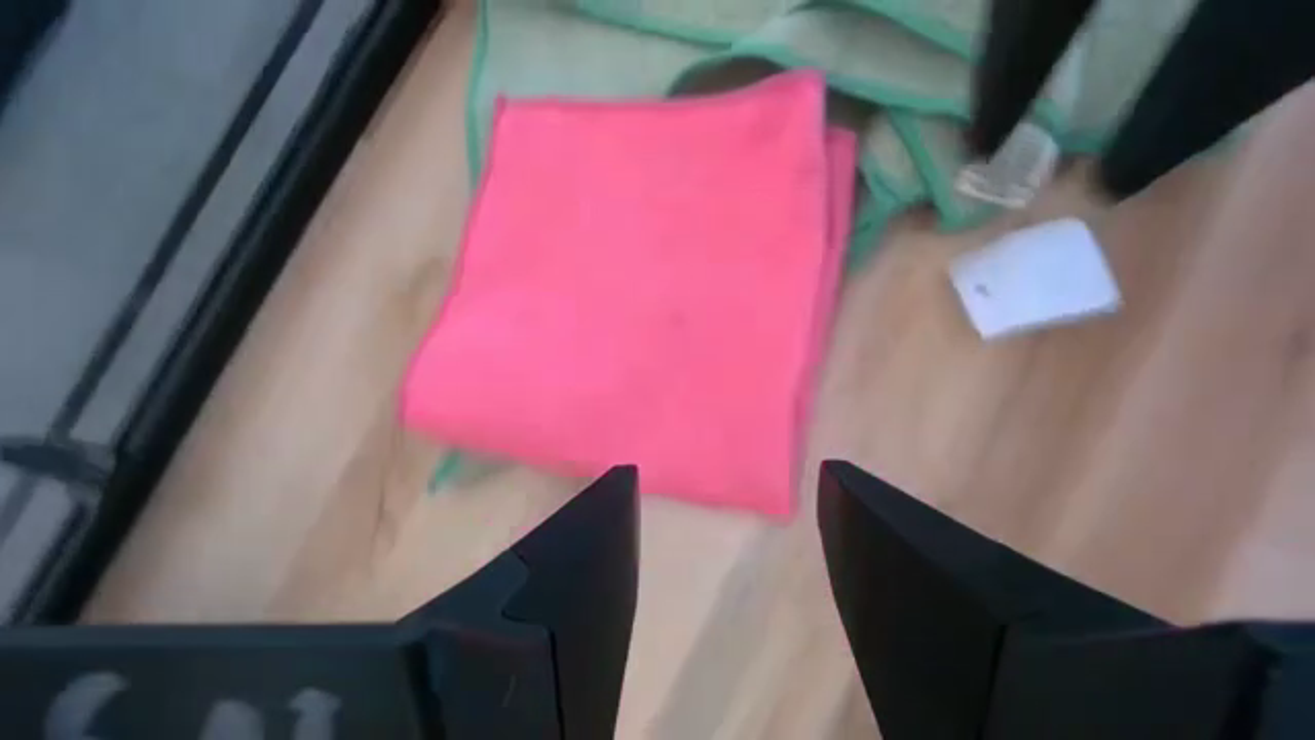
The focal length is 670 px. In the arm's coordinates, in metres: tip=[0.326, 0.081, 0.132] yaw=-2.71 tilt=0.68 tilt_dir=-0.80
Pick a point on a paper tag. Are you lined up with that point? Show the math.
Paper tag: at (1034, 280)
Going straight down, the gripper lands at: (794, 537)
Gap right in the picture ≈ 0.089 m
Gap up in the picture ≈ 0.087 m
Picture right, in the arm's axes = (cos(yaw), sin(yaw)) = (cos(-2.71), sin(-2.71)) = (-0.908, -0.418)
Picture up, in the arm's axes = (-sin(yaw), cos(yaw)) = (0.418, -0.908)
Move = gap right × picture right + gap up × picture up = 0.089 × (-0.908, -0.418) + 0.087 × (0.418, -0.908) = (-0.044, -0.116) m
New position = tip + move = (0.326, 0.081) + (-0.044, -0.116) = (0.282, -0.035) m
Distance to move = √((-0.044)² + (-0.116)²) = 0.124 m
Lined up (within 0.02 m)? 0.124 ≥ 0.02, so no
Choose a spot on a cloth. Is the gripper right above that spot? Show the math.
Cloth: at (623, 346)
Going straight down, the gripper lands at: (794, 537)
Gap right in the picture ≈ -0.056 m
Gap up in the picture ≈ 0.069 m
Picture right, in the arm's axes = (cos(yaw), sin(yaw)) = (cos(-2.71), sin(-2.71)) = (-0.908, -0.418)
Picture up, in the arm's axes = (-sin(yaw), cos(yaw)) = (0.418, -0.908)
Move = gap right × picture right + gap up × picture up = -0.056 × (-0.908, -0.418) + 0.069 × (0.418, -0.908) = (0.080, -0.039) m
New position = tip + move = (0.326, 0.081) + (0.080, -0.039) = (0.406, 0.042) m
Distance to move = √(0.080² + (-0.039)²) = 0.089 m
Lined up (within 0.02 m)? 0.089 ≥ 0.02, so no
